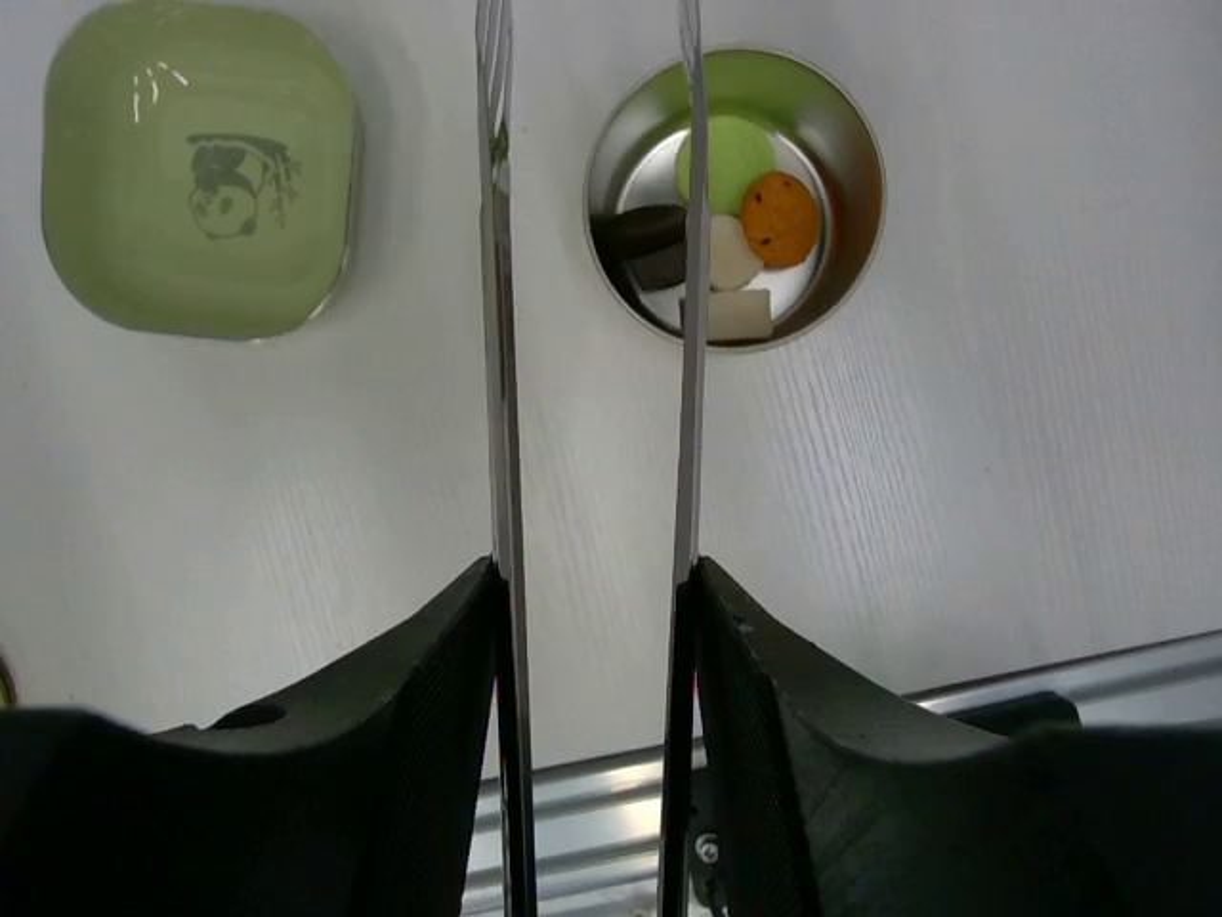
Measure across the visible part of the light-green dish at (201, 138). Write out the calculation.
Real size ≈ 13.4 cm
Edge pixels: (45, 155), (351, 184)
Apparent size = sqrt((351 - 45)^2 + (184 - 155)^2) = 307 px
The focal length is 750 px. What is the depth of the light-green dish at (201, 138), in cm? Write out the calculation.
Distance = focal length * real size / apparent size = 750 * 13.4 / 307 = 32.7 cm
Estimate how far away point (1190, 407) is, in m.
0.34
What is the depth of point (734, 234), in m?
0.33
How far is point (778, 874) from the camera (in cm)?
7.1
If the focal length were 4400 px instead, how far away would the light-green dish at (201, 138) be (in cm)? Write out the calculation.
Distance = focal length * real size / apparent size = 4400 * 13.4 / 307 = 192.1 cm
